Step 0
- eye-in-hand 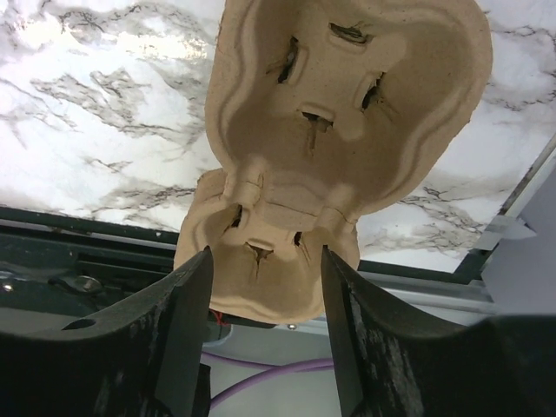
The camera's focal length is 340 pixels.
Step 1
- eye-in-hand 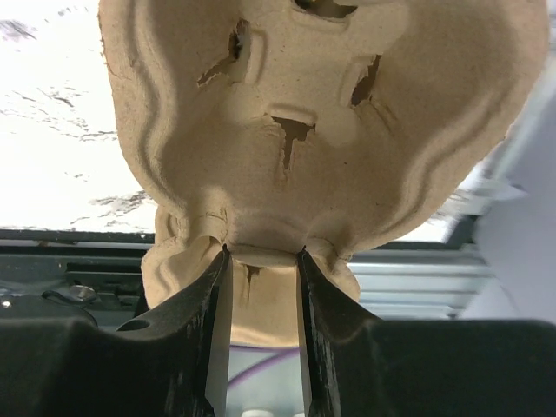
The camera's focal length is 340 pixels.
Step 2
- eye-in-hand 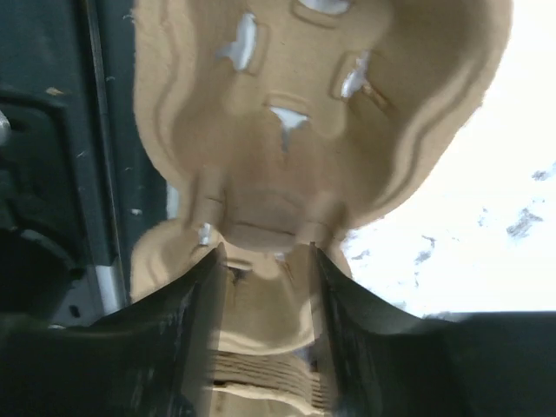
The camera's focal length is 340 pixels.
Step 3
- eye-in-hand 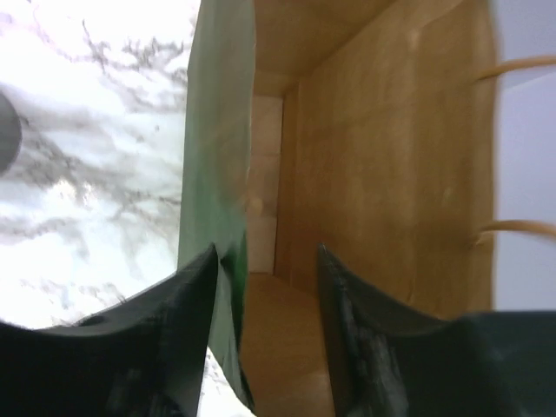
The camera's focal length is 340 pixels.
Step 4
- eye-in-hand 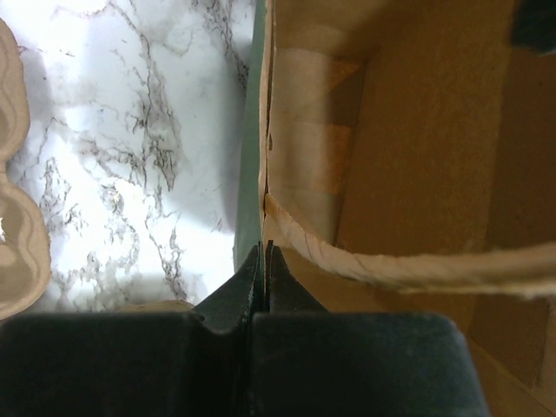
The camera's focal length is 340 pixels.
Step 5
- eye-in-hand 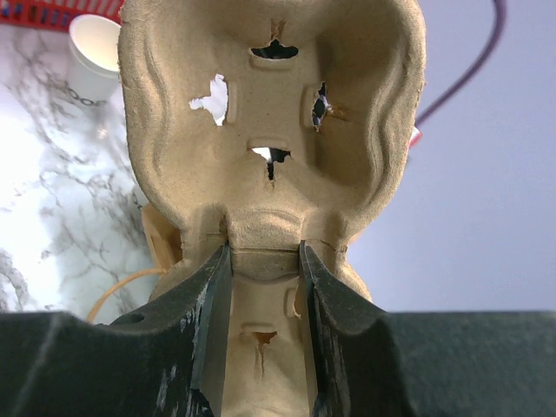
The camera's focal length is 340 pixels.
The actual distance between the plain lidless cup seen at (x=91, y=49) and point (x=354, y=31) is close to 0.473 meters.
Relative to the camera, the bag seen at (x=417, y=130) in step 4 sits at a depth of 0.231 meters.
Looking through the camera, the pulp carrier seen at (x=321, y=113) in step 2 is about 0.153 meters away.
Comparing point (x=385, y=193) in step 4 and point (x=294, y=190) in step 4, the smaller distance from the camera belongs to point (x=385, y=193) in step 4.
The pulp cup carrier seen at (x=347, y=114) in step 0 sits 0.183 meters from the camera.
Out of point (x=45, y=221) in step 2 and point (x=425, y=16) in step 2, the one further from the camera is point (x=45, y=221) in step 2.
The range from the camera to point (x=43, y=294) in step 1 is 0.328 meters.
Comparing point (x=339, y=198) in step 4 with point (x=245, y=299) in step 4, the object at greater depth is point (x=339, y=198) in step 4.
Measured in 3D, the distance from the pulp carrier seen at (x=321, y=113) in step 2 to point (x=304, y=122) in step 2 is 0.009 meters.
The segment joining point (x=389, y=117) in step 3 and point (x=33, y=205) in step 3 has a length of 0.328 meters.
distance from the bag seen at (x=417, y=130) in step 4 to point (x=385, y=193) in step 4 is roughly 0.057 meters
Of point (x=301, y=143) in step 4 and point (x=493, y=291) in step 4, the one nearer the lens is point (x=493, y=291) in step 4.
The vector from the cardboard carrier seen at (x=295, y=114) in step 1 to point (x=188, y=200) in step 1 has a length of 0.054 meters.
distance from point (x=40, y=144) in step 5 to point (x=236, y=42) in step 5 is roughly 0.493 meters
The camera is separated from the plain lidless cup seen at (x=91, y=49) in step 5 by 0.464 meters.
